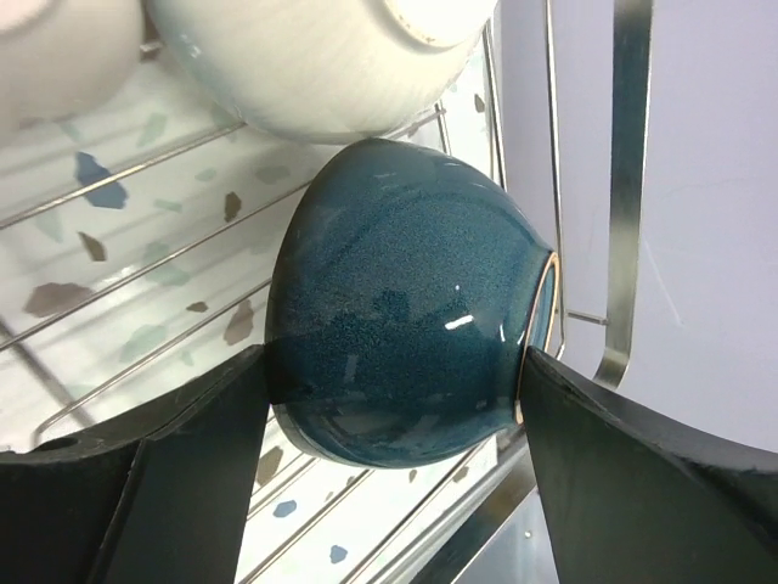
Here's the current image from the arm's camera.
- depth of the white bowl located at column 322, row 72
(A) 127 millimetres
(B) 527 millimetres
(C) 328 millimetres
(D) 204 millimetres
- A
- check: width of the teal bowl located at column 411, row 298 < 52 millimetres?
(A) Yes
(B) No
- B
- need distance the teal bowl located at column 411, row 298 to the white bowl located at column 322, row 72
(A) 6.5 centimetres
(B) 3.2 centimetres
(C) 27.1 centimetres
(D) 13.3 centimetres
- A
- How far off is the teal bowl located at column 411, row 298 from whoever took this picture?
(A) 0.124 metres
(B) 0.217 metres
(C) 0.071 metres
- A
